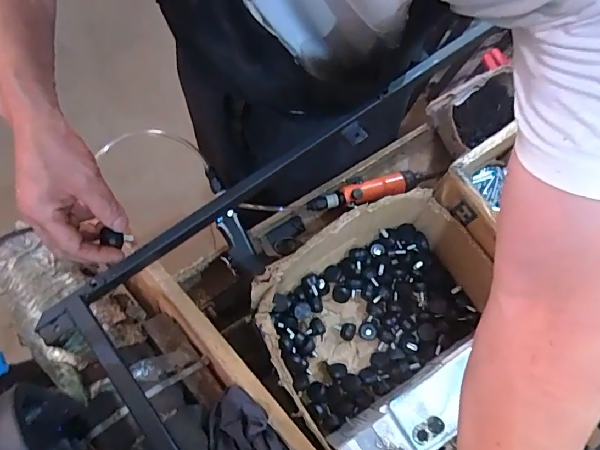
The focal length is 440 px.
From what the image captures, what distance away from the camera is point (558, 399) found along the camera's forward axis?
1.016 ft

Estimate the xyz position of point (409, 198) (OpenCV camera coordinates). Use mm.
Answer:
(157, -37, 649)

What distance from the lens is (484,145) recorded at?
0.637 m

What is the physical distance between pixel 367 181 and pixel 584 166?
54.6 cm

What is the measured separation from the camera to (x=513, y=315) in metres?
0.327

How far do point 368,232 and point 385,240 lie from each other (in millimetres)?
32

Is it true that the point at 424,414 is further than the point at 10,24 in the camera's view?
Yes

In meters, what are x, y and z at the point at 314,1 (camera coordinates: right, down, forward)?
(0.011, -0.180, 0.366)

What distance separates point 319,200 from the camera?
77.8 centimetres

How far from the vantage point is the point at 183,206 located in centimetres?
140.1

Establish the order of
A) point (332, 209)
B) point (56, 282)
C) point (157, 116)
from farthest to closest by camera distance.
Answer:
point (157, 116) > point (332, 209) > point (56, 282)

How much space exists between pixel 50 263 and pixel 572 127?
55.0 cm

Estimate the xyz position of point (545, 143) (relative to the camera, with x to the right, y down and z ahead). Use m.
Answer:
(0.147, -0.048, 0.277)

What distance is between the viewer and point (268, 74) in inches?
17.00

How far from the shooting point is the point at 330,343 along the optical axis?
68.6 centimetres

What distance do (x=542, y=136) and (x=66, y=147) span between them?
376 millimetres

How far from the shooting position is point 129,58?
1571 millimetres

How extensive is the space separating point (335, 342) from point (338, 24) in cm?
46.6

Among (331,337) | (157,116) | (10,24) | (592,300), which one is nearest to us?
(592,300)

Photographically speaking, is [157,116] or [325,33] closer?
[325,33]

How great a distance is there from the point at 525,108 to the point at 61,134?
371mm

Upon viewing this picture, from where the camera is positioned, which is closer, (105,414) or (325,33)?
(325,33)

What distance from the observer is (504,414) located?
0.333 metres
